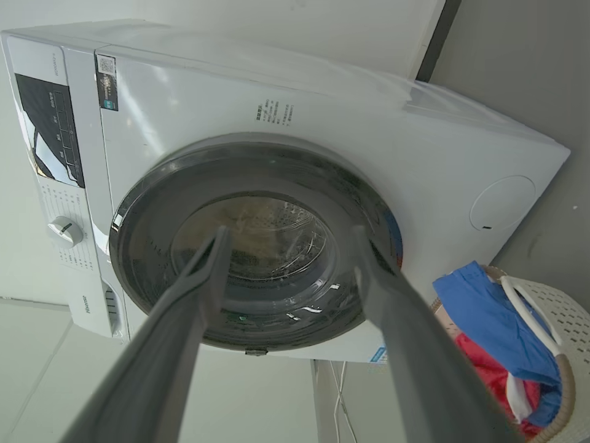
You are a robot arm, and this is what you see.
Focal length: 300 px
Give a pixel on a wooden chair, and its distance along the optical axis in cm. I can't see the wooden chair here.
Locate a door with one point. <147, 265>
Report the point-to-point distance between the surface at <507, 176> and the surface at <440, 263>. About 19.1 cm.
